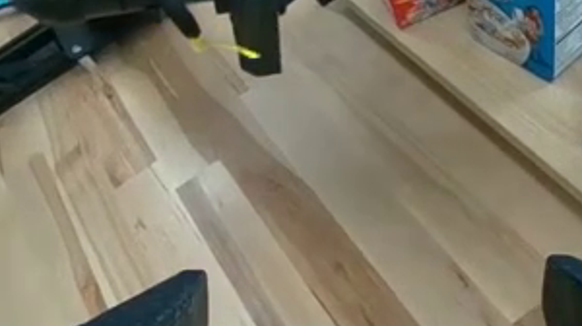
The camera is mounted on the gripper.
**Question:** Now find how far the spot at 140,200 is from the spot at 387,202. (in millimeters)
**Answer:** Looks like 205 millimeters.

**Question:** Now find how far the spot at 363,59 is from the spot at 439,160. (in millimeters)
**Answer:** Looks like 125 millimeters.

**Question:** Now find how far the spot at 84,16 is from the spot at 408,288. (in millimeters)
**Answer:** Looks like 256 millimeters.

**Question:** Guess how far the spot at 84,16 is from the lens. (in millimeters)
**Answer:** Roughly 334 millimeters.

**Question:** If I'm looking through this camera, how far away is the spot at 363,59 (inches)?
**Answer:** Roughly 21.1 inches.

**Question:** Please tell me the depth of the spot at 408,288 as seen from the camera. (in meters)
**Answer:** Approximately 0.411 meters.

